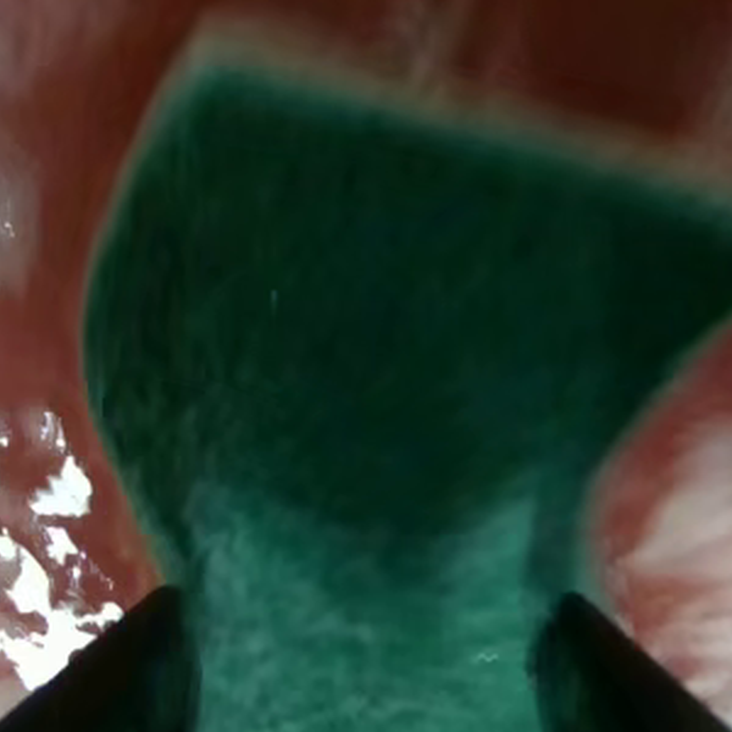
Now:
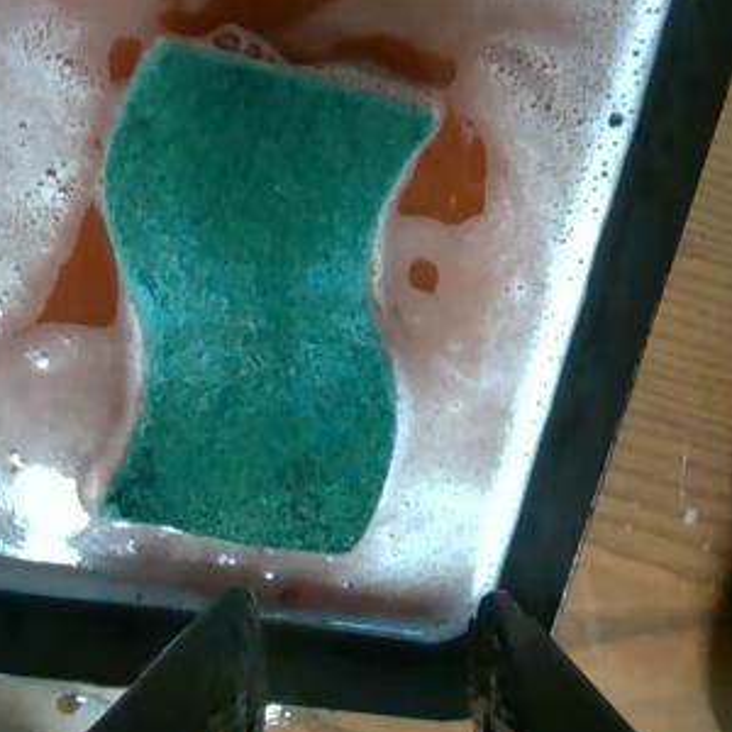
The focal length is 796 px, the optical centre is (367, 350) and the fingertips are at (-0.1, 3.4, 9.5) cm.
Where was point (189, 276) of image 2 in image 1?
[251, 525]
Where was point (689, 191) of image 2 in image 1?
out of view
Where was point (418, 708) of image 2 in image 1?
out of view
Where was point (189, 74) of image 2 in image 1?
[256, 132]
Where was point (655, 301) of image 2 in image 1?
out of view
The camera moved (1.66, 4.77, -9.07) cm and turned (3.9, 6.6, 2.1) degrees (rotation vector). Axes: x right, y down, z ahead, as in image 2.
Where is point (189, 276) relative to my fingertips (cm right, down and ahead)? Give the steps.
In image 1: (251, 525)
Lens distortion: small
With the camera's turn undone = (251, 525) rotated by (-3.9, -6.6, -2.1) degrees = (160, 594)
Shift in y = 594 - 276 = 318 px
Pixels from centre = 594 - 350 = 244 px
Depth = (focal length * move down - pixels from centre * move ahead) / shift = (796 * 4.77 - 244 * (-9.07)) / 318 = (3796.92 - (-2213.08)) / 318 = 6010 / 318 = 18.9 cm
Right of the camera = (x - centre x) * depth / focal length = (189 - 367) * 18.9 / 796 = -4.2 cm
Down from the camera = (y - centre y) * depth / focal length = (276 - 350) * 18.9 / 796 = -1.8 cm
From the fingertips = (right, down, depth) - fingertips = (-4.2, -1.8, 18.9) - (-0.1, 3.4, 9.5) = (-4.1, -5.2, 9.4) cm
Would the fingertips close on that exact spot? no
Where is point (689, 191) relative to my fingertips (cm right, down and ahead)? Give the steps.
In image 1: out of view, so can't triangulate
Estimated depth: about 19.9 cm
Right of the camera = (x - centre x) * depth / focal length = (689 - 367) * 19.9 / 796 = 8.0 cm
Down from the camera = (y - centre y) * depth / focal length = (191 - 350) * 19.9 / 796 = -4.0 cm
From the fingertips = (right, down, depth) - fingertips = (8.0, -4.0, 19.9) - (-0.1, 3.4, 9.5) = (8.1, -7.4, 10.4) cm
Would the fingertips close on that exact spot? no
